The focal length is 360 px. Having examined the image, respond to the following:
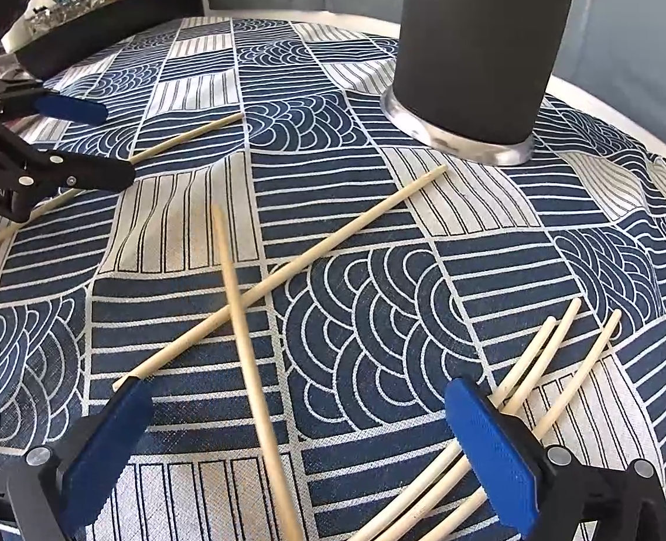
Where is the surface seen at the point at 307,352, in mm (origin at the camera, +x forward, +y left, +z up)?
(123, 9, -28)

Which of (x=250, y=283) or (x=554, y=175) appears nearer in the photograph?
(x=250, y=283)

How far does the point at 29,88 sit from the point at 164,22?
0.40 meters

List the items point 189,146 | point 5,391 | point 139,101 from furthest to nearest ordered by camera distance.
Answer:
point 139,101 → point 189,146 → point 5,391

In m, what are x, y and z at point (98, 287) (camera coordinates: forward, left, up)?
(0.132, 0.100, -0.007)

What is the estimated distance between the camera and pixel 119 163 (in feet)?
0.53

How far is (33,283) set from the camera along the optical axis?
0.425 ft

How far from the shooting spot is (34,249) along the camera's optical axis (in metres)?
0.14

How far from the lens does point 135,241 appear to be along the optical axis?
0.486 feet

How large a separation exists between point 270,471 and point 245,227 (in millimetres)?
103

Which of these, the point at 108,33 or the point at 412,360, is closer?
the point at 412,360

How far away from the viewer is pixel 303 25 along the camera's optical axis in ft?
1.20

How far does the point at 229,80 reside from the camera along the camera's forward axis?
25.6 cm

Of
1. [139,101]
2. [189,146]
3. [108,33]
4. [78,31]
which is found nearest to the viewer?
[189,146]

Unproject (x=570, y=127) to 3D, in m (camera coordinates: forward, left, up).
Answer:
(0.262, -0.224, 0.131)

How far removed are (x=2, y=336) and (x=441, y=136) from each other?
264 millimetres

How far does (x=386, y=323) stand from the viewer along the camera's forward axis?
0.433 ft

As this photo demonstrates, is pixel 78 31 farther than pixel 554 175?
Yes

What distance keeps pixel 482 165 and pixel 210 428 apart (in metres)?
0.20

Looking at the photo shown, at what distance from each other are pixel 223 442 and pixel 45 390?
3.01 inches

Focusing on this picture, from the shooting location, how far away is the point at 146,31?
0.40 meters

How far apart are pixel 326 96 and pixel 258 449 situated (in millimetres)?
228

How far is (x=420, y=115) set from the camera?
21.0 centimetres
